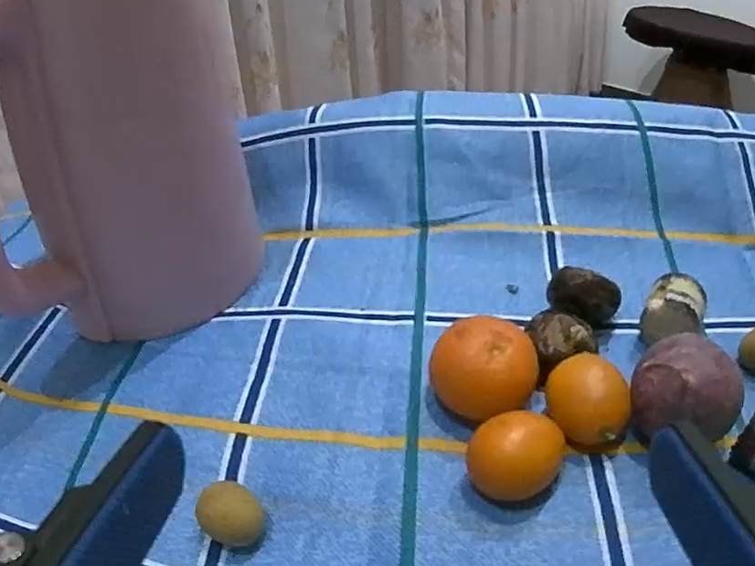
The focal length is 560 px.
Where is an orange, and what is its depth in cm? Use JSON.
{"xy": [483, 358], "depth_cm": 22.3}
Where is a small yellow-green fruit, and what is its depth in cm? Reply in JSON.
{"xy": [229, 515], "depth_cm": 18.2}
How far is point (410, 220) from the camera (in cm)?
35.5
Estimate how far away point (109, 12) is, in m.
0.20
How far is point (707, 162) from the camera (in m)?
0.34
